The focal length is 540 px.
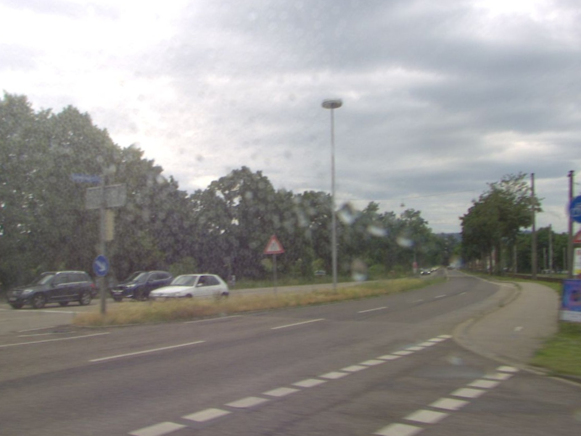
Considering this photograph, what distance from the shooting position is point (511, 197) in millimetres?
81909

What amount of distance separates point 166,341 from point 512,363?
19.6 feet

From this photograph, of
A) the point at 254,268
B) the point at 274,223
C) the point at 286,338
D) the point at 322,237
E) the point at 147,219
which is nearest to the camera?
the point at 286,338

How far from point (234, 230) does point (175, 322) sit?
44773mm

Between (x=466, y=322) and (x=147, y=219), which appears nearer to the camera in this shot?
(x=466, y=322)

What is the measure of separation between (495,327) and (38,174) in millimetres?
30742

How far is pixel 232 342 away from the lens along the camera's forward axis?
10576mm

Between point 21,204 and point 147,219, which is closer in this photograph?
point 21,204

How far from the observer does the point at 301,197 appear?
68.1 m

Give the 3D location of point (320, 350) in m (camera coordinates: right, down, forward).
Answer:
(0.50, 2.24, 9.63)

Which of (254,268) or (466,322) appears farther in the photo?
(254,268)

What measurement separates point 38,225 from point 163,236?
12080 millimetres

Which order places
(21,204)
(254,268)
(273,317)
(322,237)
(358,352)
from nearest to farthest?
(358,352) < (273,317) < (21,204) < (254,268) < (322,237)

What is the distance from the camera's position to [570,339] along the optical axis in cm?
1057

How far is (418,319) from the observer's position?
15600mm

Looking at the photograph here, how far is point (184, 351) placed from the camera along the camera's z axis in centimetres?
922

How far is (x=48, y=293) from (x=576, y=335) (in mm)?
20551

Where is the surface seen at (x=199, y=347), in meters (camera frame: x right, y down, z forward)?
(-1.69, 2.29, 9.75)

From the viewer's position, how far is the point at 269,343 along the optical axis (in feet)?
34.1

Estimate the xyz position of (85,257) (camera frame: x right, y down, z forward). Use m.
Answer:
(-16.98, 3.04, 43.06)

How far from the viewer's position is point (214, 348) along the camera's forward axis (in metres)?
9.59

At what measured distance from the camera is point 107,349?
9.19 meters

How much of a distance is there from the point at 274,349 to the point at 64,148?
117 ft
